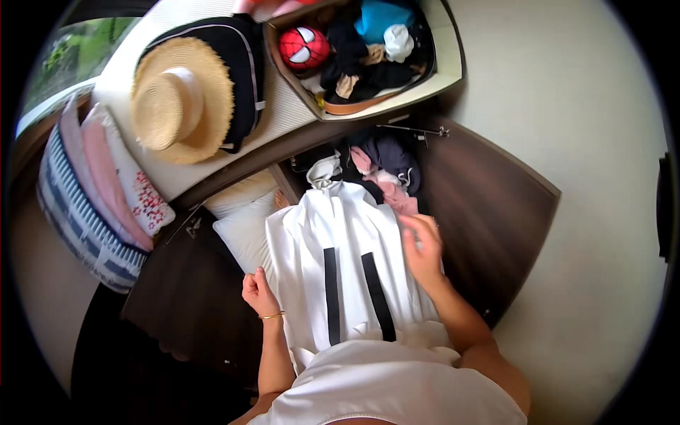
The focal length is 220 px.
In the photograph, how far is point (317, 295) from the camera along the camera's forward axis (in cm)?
51.4

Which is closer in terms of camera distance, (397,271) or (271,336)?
(271,336)

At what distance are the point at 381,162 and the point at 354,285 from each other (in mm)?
455

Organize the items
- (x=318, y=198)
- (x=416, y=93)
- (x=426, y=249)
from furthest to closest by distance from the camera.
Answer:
(x=318, y=198) > (x=416, y=93) > (x=426, y=249)

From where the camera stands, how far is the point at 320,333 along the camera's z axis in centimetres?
45.0

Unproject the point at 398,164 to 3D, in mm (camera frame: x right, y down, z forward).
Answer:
(199, -150, 722)

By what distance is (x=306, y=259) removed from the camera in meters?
0.600

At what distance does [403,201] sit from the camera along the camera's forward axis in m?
0.822

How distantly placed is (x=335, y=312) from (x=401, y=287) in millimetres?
167

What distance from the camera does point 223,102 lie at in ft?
1.268

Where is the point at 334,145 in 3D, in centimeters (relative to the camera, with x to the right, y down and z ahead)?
(-2.4, -22.4, 75.9)

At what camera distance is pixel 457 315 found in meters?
0.312

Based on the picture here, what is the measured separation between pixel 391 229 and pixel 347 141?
35.5cm

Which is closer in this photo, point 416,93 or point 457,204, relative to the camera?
point 416,93

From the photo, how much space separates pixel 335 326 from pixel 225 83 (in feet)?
1.894

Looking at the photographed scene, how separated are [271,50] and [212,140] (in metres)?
0.269

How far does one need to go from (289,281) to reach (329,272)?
4.56 inches

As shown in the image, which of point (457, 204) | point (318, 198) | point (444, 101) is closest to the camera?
point (444, 101)

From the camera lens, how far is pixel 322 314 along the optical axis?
18.89 inches

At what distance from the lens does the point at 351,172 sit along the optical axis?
79.8 cm

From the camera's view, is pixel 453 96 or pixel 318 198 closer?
pixel 453 96

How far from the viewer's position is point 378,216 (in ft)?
2.058

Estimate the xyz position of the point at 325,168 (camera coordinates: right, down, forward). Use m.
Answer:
(-0.053, -0.140, 0.766)
